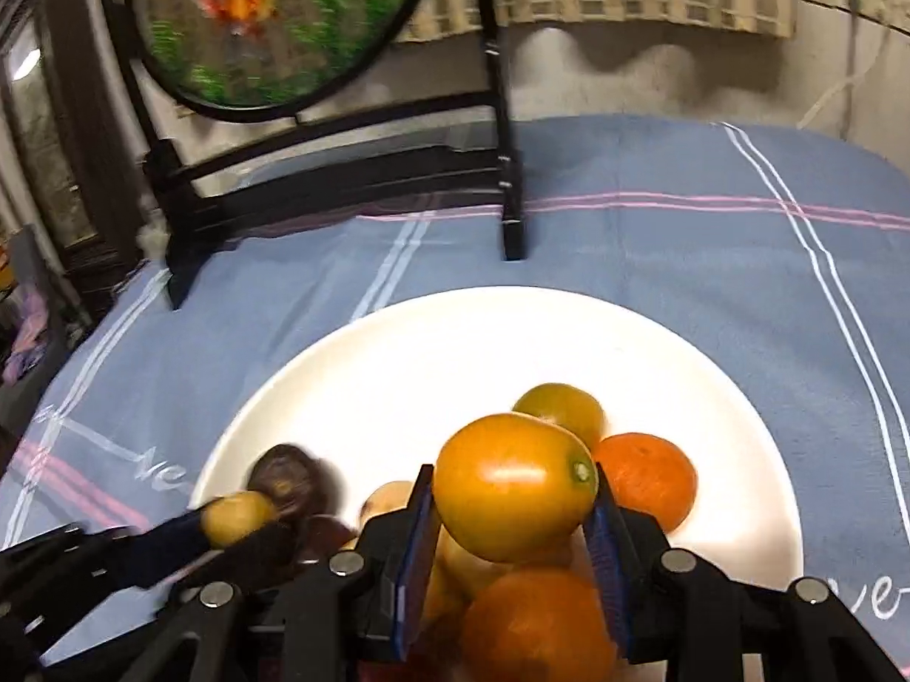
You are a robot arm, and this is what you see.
Does the orange tomato-like fruit @ column 513, row 496 fit in 7 centimeters of space side to side? Write 1 for yes and 0 for no. 1
What distance separates the orange tomato-like fruit @ column 513, row 496 from the camera, in cm? Leave out the unit. 9.1
